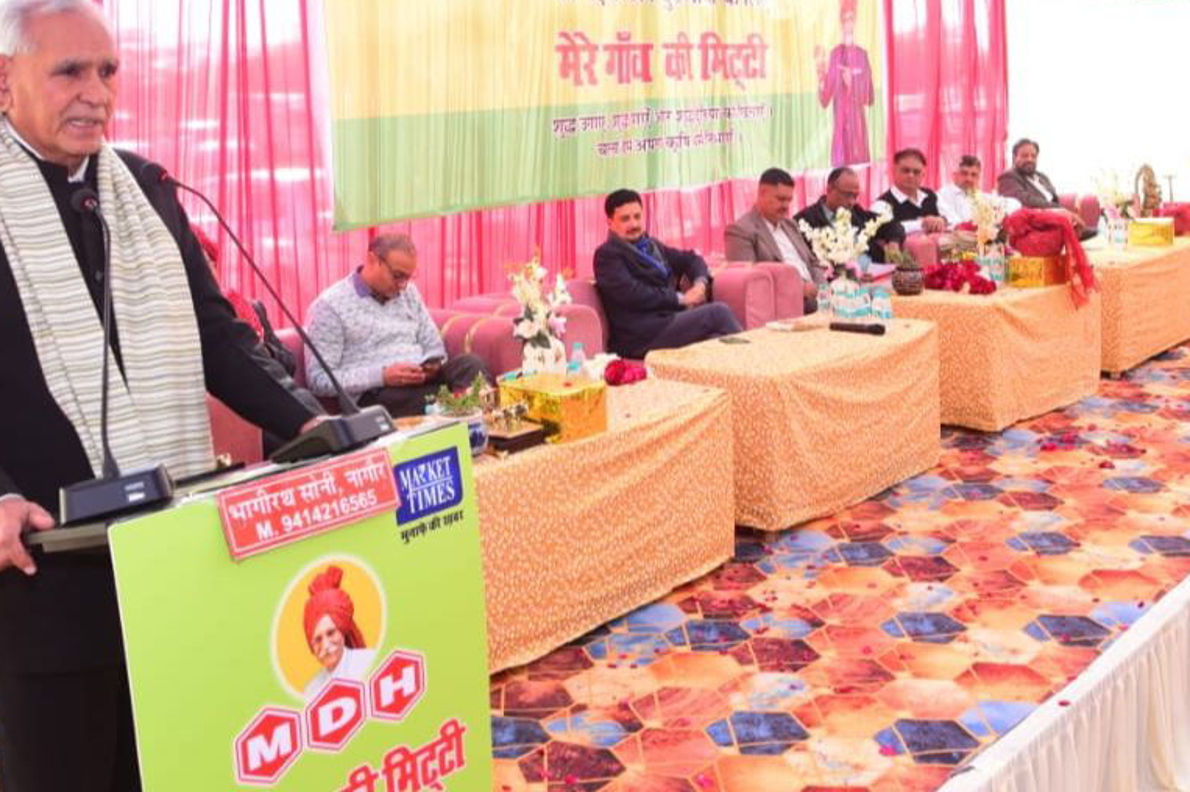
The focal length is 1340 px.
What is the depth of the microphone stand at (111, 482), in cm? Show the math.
Endpoints: (116, 278), (61, 528)
Real size ~ 26.5 cm
Size in the image = sqrt((116 - 61)**2 + (528 - 278)**2) = 256 px
Depth = focal length * real size / size in the image = 1340 * 26.5 / 256 = 138.7 cm
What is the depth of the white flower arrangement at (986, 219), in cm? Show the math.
Endpoints: (984, 191), (987, 254)
Real size ~ 27.8 cm
Size in the image = sqrt((987 - 984)**2 + (254 - 191)**2) = 63 px
Depth = focal length * real size / size in the image = 1340 * 27.8 / 63 = 591.3 cm
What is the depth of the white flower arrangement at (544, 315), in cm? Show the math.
Endpoints: (538, 257), (543, 372)
Real size ~ 32.2 cm
Size in the image = sqrt((543 - 538)**2 + (372 - 257)**2) = 115 px
Depth = focal length * real size / size in the image = 1340 * 32.2 / 115 = 375.2 cm
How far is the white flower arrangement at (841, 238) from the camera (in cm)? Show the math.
Endpoints: (794, 218), (900, 232)
Real size ~ 40.3 cm
Size in the image = sqrt((900 - 794)**2 + (232 - 218)**2) = 107 px
Depth = focal length * real size / size in the image = 1340 * 40.3 / 107 = 504.7 cm
